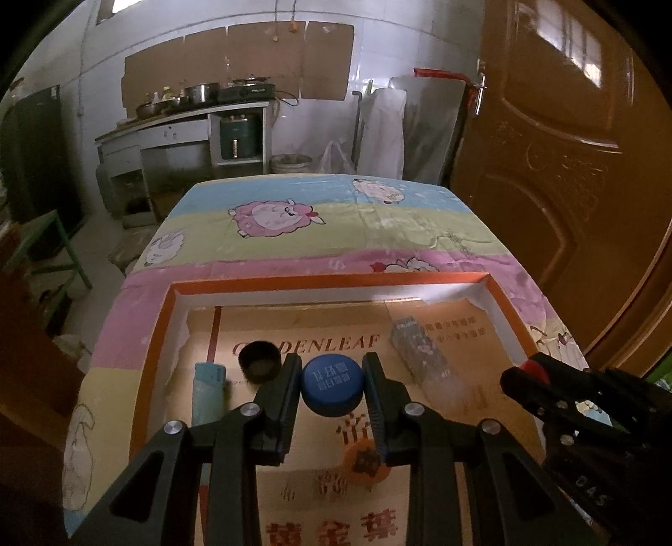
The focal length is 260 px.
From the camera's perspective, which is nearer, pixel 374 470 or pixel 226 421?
pixel 226 421

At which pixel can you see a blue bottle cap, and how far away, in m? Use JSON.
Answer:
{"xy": [332, 384], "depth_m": 0.109}

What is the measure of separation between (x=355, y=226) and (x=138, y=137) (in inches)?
63.83

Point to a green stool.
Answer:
(64, 235)

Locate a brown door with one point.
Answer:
[567, 168]

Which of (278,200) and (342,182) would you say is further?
(342,182)

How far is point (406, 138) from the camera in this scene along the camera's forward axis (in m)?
1.40

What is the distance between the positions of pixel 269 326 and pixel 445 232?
28.8cm

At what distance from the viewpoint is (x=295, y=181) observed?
0.43m

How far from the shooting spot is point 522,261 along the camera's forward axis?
0.59m

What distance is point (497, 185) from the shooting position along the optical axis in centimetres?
66.3

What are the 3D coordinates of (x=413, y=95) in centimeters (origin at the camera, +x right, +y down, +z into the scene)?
(53.6, -131.7, 128.5)

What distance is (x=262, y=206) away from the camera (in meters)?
0.35

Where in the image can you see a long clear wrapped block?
[422,357]

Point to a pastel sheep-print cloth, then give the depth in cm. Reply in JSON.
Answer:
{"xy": [319, 219], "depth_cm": 33.4}

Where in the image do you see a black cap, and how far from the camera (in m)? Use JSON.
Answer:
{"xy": [259, 360], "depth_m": 0.170}

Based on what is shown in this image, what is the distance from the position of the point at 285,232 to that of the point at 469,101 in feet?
3.12

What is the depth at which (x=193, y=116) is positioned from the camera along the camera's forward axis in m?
1.05

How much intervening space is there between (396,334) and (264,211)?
10.06 inches

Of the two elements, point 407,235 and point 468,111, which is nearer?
point 407,235

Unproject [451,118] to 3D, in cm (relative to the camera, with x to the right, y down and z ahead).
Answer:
(54.4, -81.0, 89.7)

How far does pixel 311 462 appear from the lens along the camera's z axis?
132mm

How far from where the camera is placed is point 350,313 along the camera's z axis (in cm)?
21.8
